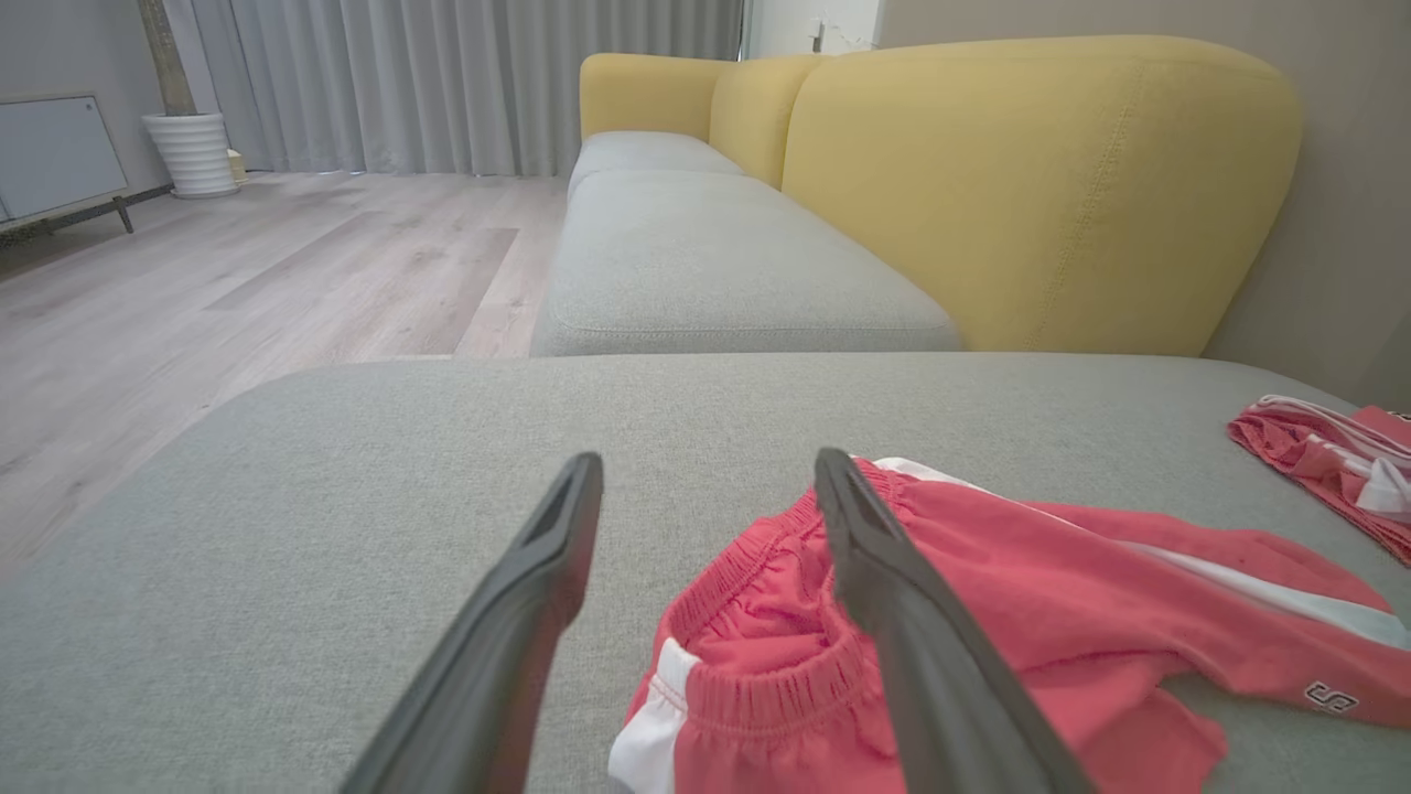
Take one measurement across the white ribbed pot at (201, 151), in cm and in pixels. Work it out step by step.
Real size ~ 28.2 cm
Edge pixels: (163, 160), (226, 146)
Apparent size = sqrt((226 - 163)**2 + (160 - 146)**2) = 65 px
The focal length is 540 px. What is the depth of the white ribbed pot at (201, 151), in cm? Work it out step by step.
Depth = focal length * real size / apparent size = 540 * 28.2 / 65 = 234.3 cm
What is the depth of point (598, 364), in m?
0.46
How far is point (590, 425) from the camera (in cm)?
36.5
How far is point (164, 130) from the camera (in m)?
2.37
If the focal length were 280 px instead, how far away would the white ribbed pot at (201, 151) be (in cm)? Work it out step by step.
Depth = focal length * real size / apparent size = 280 * 28.2 / 65 = 121.5 cm
